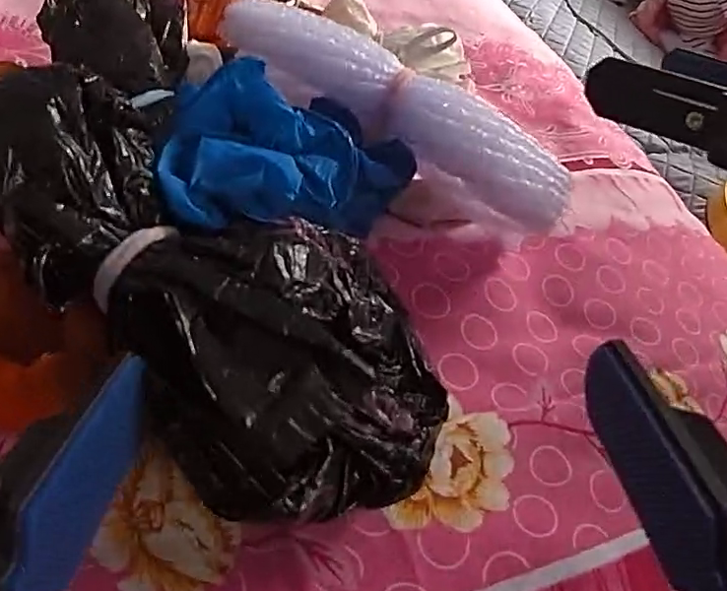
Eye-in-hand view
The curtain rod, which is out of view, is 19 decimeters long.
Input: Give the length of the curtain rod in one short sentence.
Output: The curtain rod is 19 decimeters long.
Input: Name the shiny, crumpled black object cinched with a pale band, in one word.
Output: Bag
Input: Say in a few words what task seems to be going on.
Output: Picking up tied bundles
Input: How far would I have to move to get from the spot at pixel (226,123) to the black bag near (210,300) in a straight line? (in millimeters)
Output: Roughly 61 mm.
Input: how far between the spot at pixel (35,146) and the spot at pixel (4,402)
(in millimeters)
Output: Roughly 67 mm.
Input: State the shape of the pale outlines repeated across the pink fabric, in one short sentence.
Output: The pale outlines are round, like rings.
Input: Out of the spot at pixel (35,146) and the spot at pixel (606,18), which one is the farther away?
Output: The spot at pixel (606,18).
